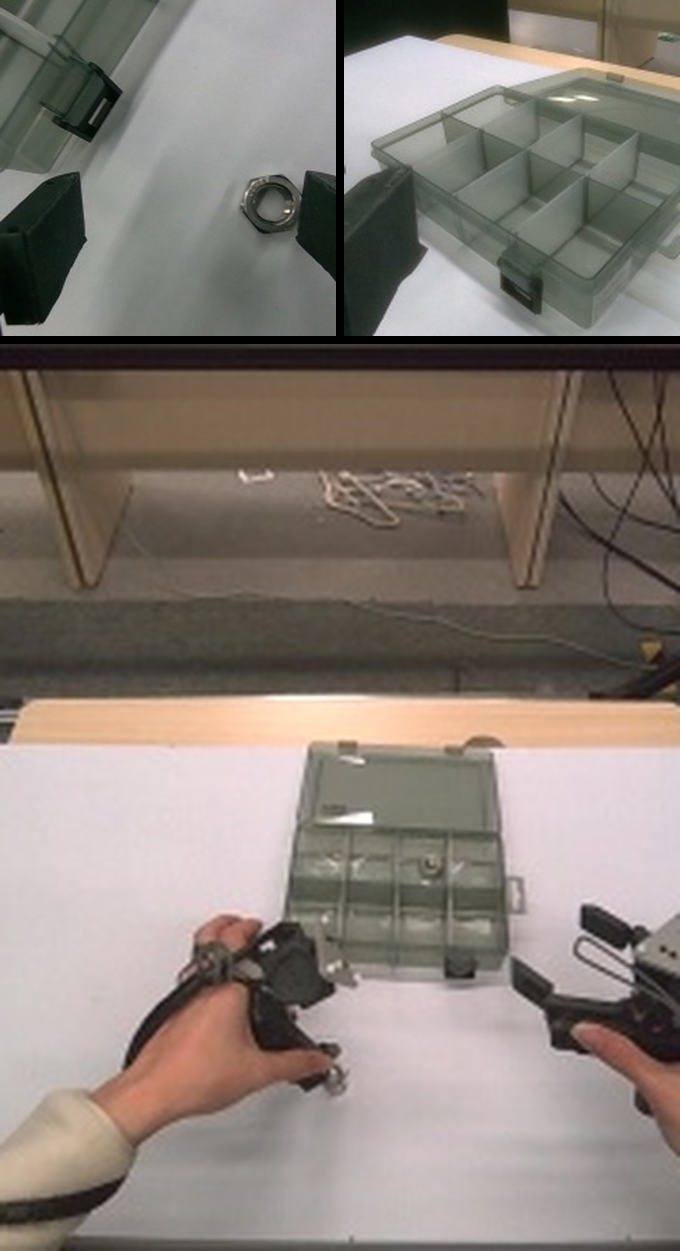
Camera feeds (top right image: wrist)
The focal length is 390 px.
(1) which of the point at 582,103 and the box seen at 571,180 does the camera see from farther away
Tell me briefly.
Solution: The point at 582,103, I'd say.
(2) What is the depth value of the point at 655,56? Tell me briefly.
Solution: Looks like 86.3 inches.
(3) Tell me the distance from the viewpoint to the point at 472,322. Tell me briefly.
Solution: The point at 472,322 sits about 8.2 inches away.
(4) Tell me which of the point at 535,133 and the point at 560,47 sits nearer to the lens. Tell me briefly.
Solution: Looks like the point at 535,133.
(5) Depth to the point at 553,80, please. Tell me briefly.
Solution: I'd estimate 17.9 inches.
